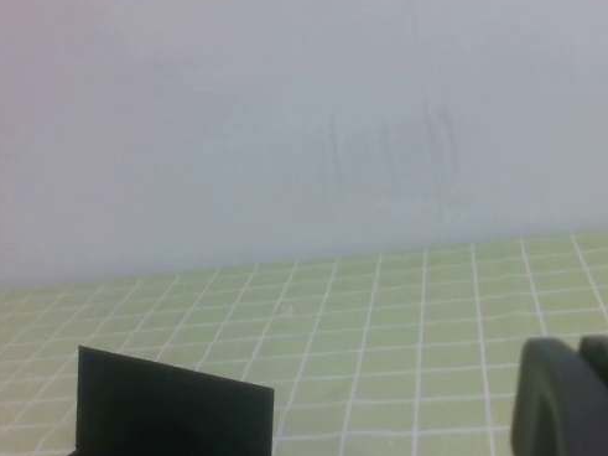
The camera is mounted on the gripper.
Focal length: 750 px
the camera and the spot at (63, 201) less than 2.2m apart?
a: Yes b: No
a
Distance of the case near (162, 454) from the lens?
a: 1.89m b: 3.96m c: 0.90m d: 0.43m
d
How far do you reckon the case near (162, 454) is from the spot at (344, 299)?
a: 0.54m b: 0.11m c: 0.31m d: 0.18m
c
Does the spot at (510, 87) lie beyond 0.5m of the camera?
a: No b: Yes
b
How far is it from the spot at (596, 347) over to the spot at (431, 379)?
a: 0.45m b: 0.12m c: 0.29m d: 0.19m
a
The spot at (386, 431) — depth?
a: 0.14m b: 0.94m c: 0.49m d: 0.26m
c
